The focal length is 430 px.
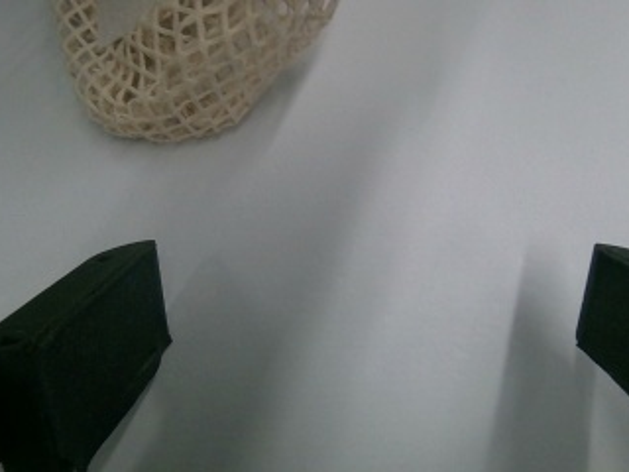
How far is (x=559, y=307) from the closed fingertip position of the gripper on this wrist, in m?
0.055

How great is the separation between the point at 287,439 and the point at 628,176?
13.3 centimetres

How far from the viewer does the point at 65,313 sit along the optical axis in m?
0.062

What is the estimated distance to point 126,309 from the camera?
0.252 ft

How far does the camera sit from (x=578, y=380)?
107mm

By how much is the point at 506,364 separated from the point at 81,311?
9.8cm

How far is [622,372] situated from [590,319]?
0.038 ft

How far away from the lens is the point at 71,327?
62 millimetres

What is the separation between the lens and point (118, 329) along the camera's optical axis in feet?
0.243

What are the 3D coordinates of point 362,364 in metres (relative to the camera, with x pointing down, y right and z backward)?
(0.033, 0.012, -0.109)

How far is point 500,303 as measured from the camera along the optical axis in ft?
0.381

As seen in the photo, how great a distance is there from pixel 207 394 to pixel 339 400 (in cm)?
3.3

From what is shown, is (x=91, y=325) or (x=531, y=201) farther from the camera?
(x=531, y=201)

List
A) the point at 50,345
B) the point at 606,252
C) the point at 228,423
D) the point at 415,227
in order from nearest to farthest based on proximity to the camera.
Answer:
the point at 50,345 → the point at 606,252 → the point at 228,423 → the point at 415,227

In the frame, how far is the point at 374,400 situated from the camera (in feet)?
0.344

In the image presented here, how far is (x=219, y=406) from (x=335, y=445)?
3.0cm

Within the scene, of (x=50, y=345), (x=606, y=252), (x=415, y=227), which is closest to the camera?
(x=50, y=345)

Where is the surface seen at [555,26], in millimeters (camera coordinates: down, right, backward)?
(-85, 98, -168)

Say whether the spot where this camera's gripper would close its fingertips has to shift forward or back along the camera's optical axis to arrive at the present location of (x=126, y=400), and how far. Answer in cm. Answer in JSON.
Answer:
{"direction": "back", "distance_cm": 3.7}

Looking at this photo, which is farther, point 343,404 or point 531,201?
point 531,201

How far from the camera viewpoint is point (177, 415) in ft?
0.343

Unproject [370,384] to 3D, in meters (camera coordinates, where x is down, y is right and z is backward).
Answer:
(0.037, 0.014, -0.106)

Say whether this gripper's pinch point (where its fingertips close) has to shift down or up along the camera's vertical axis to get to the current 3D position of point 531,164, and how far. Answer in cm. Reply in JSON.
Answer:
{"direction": "up", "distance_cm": 3.1}

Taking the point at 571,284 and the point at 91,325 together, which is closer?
the point at 91,325

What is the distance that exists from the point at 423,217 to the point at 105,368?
0.092m

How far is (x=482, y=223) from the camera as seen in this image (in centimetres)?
12.7

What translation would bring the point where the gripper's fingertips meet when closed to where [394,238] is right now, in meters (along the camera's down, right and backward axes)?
(-0.007, 0.009, -0.012)
